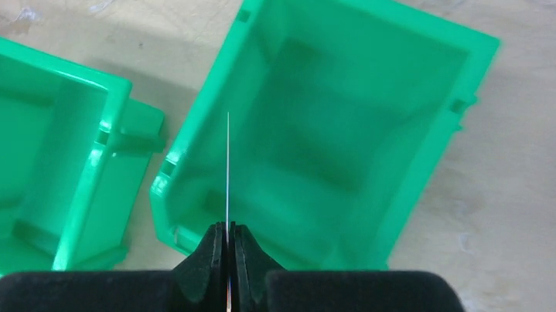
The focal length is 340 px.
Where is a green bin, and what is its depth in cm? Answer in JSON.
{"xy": [365, 60], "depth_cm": 21.6}
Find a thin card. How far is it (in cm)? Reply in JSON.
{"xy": [227, 161], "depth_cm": 24.5}
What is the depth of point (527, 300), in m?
0.213
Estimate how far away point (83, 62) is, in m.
0.281
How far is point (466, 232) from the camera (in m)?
0.222
